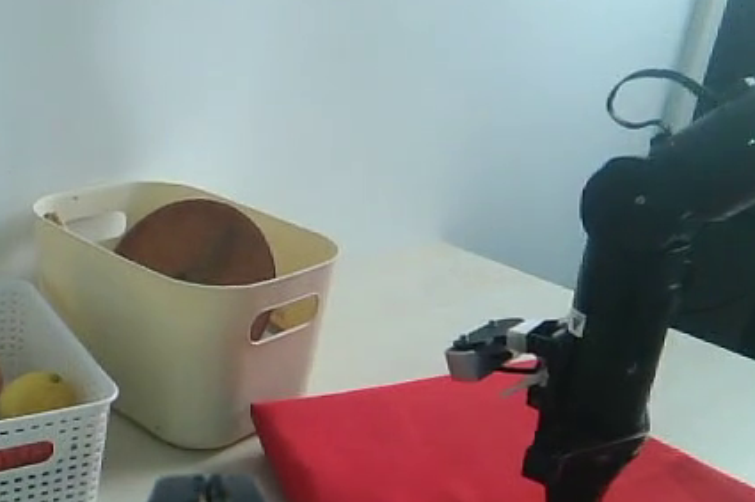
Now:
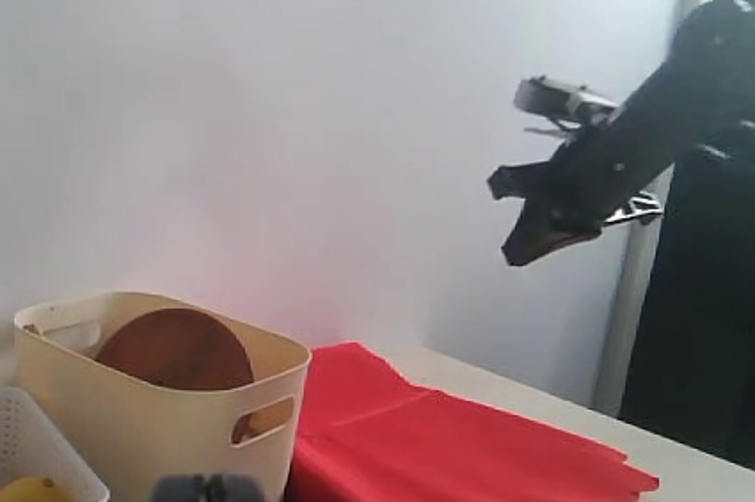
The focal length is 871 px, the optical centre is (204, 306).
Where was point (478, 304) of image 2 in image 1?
[508, 199]
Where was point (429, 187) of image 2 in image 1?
[463, 71]
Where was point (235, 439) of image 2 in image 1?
[255, 335]
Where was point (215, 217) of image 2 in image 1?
[234, 101]
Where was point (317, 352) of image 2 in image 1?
hidden
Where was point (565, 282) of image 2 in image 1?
hidden
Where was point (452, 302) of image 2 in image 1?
[481, 196]
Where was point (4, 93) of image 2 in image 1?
out of view
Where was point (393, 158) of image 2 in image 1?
[426, 39]
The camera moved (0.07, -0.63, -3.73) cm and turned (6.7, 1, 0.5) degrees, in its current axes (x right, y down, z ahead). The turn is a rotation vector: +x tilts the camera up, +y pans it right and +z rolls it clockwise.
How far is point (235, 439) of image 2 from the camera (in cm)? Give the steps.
Match in image 1: (255, 335)
Lens distortion: small
Corrected for the turn = (255, 335) rotated by (-6.7, -1, -0.5) degrees = (241, 437)
Shift in x = 241 - 235 = 6 px, too small to triangulate
Estimated depth ≈ 67.9 cm
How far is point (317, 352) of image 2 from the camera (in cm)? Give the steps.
Match in image 1: hidden, so can't triangulate
Estimated depth ≈ 106.2 cm
